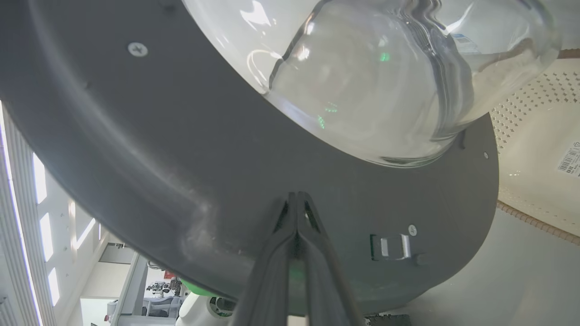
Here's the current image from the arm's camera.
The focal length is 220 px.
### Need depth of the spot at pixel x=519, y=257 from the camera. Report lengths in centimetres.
The spot at pixel x=519, y=257 lies at roughly 36.9 centimetres from the camera.

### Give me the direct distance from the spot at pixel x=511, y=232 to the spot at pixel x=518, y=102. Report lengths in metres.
In the real scene, the spot at pixel x=511, y=232 and the spot at pixel x=518, y=102 are separated by 0.236 metres, point to point.

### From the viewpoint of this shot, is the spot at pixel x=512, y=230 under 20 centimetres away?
No.

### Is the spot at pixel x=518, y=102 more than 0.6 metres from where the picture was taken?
No.

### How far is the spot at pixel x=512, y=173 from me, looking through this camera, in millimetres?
Seen from the camera, the spot at pixel x=512, y=173 lies at a depth of 400 millimetres.

